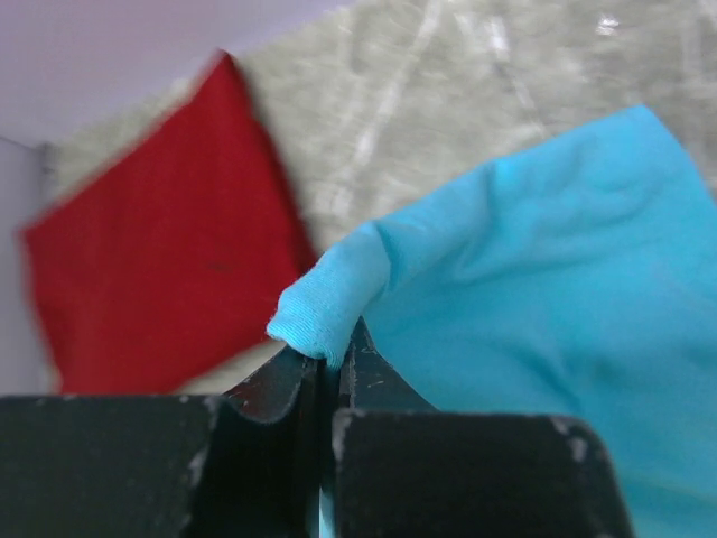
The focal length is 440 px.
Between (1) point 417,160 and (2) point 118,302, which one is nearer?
(1) point 417,160

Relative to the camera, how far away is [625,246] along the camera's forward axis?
0.665ft

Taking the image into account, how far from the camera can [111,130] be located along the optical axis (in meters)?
0.427

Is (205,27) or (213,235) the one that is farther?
(205,27)

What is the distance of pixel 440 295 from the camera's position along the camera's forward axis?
17.3cm

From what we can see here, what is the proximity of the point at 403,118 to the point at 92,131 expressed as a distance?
0.337 meters

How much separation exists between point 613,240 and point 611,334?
4.4cm

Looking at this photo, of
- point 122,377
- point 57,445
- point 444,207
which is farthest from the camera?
point 122,377

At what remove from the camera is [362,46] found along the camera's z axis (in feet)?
1.042

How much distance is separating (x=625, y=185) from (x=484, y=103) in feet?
0.350

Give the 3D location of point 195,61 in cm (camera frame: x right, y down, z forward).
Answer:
(-14.1, -18.4, 38.0)

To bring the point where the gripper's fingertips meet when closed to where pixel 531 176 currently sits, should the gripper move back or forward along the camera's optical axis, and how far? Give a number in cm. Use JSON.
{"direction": "forward", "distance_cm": 4.9}

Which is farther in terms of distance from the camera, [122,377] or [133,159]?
[133,159]

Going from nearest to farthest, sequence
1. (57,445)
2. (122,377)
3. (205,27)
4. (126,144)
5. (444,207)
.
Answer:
(57,445)
(444,207)
(122,377)
(205,27)
(126,144)

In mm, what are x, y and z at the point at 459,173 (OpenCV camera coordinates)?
(65, -62, 275)

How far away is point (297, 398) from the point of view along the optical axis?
0.077 meters

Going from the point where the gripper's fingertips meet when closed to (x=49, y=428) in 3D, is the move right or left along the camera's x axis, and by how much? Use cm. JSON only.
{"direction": "left", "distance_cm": 1.7}

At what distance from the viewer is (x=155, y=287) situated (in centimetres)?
31.2

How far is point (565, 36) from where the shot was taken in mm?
260

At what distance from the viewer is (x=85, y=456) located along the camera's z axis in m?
0.031

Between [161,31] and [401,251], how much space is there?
324 millimetres

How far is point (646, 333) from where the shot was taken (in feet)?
0.638

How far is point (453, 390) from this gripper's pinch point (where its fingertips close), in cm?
5.9

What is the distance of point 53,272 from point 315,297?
1.289 ft

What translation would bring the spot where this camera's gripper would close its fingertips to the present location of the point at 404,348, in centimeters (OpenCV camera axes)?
(2.4, 1.1, 1.6)

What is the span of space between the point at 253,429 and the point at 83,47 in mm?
431

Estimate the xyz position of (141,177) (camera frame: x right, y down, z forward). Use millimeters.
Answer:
(-172, -75, 349)
